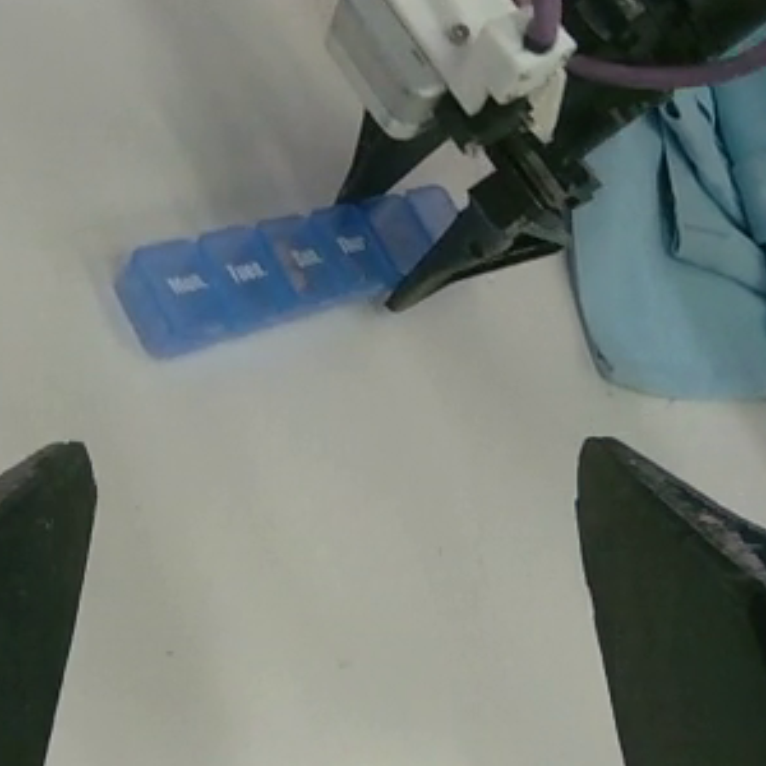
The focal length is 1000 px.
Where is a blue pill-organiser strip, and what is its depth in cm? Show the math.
Pixel: (190, 294)
Opposite edges: (277, 221), (304, 312)
Span in pixels = sqrt((304 - 277)^2 + (312 - 221)^2) = 95 px
Real span ≈ 3.6 cm
Depth = focal length * real span / span in pixels = 1000 * 3.6 / 95 = 37.9 cm
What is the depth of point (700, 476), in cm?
52.8
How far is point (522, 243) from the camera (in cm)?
36.5
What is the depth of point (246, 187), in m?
0.423
